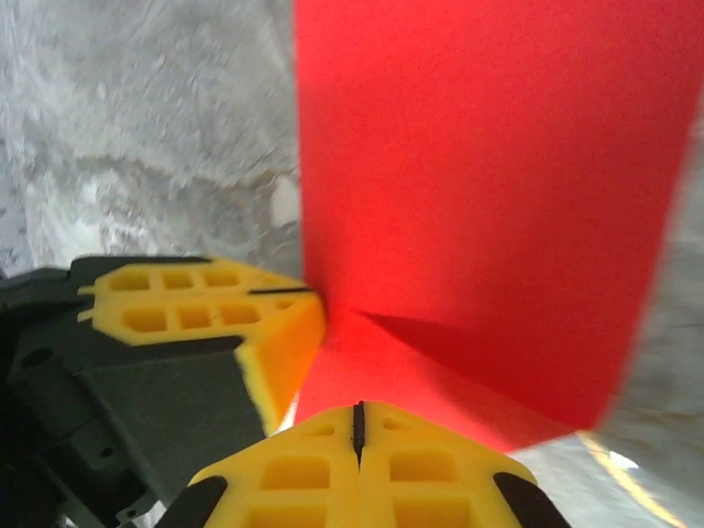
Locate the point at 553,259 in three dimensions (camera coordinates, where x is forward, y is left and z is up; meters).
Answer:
(0.087, -0.041, 0.001)

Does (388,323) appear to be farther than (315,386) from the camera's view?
No

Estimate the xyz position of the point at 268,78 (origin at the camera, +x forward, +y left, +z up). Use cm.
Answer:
(13.9, 2.7, 6.0)

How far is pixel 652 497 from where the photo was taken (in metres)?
0.083

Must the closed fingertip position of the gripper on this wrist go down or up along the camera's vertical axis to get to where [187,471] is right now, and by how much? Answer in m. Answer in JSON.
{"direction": "down", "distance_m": 0.019}

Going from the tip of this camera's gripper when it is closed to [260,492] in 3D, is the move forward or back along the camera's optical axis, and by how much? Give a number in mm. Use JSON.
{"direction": "back", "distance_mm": 34}

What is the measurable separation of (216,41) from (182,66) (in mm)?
29

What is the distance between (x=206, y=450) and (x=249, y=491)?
6.0 cm

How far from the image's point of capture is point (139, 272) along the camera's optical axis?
12.4cm

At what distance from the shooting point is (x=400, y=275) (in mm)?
116

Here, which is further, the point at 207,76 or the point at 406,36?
the point at 207,76

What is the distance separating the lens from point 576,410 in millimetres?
90

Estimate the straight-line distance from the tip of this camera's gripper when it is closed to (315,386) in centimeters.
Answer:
6.4

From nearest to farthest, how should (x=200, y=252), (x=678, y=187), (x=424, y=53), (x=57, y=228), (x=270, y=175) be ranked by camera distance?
1. (x=678, y=187)
2. (x=424, y=53)
3. (x=270, y=175)
4. (x=200, y=252)
5. (x=57, y=228)

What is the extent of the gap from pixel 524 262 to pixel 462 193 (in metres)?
0.021

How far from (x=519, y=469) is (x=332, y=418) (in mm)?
35

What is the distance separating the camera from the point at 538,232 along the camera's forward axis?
0.088m

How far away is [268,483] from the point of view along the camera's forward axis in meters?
0.069

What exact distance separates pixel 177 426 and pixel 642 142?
115mm

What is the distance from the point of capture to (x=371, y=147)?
0.377 ft

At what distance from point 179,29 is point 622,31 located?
163mm

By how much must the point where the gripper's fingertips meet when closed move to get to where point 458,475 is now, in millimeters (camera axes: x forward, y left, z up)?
(-29, -15, 4)

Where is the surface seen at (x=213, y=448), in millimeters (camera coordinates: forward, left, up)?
(114, 37, -49)

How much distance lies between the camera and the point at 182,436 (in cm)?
10.7

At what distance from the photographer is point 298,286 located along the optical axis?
13.7 centimetres

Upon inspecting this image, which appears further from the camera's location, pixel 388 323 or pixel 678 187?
pixel 388 323

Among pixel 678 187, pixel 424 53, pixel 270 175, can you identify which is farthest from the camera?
pixel 270 175
